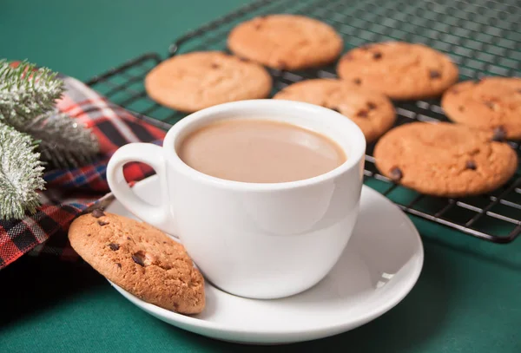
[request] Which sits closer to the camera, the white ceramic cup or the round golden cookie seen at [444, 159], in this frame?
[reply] the white ceramic cup
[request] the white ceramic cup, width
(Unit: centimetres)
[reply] 8.5 cm
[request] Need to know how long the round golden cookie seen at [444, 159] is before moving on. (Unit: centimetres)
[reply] 7.8 cm
